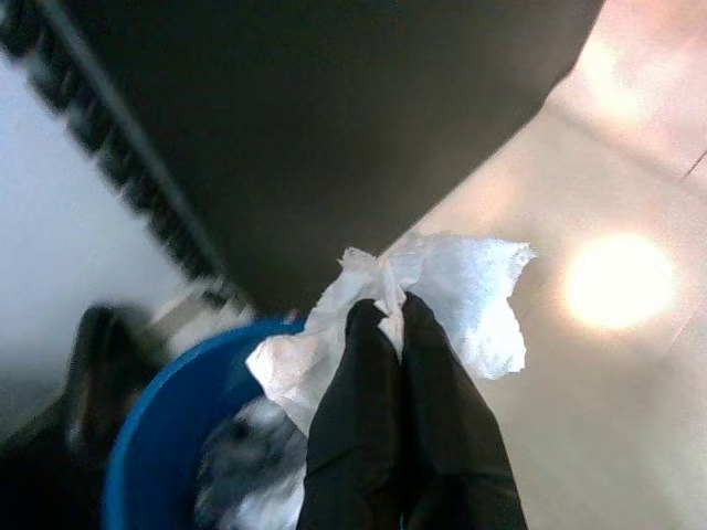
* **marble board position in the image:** marble board not found
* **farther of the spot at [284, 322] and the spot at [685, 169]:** the spot at [685, 169]
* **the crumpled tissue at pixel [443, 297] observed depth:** 4.3 in
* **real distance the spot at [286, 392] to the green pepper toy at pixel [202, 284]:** not in frame
